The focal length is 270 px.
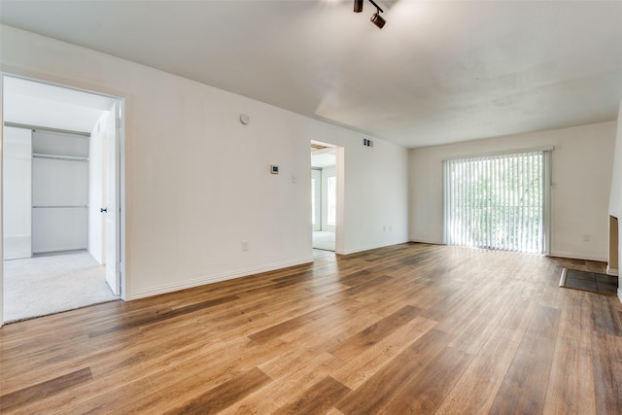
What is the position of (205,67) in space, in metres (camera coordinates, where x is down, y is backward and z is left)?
(-1.54, -2.93, 1.16)

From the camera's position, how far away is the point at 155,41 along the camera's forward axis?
2453mm

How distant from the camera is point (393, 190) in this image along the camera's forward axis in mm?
6734

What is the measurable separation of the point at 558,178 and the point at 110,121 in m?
7.52

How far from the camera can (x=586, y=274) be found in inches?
152

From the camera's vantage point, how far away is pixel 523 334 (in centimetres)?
213

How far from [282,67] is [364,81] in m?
1.01

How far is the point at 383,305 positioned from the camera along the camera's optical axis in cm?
271

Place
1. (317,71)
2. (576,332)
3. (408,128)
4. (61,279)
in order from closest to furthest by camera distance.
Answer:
(576,332) < (317,71) < (61,279) < (408,128)

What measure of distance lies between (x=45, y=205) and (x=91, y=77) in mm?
4359

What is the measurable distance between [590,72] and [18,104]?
7.58m

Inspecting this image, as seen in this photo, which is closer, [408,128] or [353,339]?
[353,339]

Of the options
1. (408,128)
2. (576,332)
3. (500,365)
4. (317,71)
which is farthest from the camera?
(408,128)

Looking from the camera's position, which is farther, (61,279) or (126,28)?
(61,279)

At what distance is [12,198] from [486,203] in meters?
9.38

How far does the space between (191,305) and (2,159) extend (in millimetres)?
2063

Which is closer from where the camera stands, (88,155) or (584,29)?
(584,29)

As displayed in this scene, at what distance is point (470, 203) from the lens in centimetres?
625

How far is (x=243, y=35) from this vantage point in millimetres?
2352

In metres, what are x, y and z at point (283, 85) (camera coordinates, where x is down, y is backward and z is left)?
(-1.53, -3.34, 0.35)

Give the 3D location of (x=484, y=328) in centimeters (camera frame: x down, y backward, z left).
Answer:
(101, -225, -146)

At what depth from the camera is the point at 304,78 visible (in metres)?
3.14

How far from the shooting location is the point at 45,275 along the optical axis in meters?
3.70
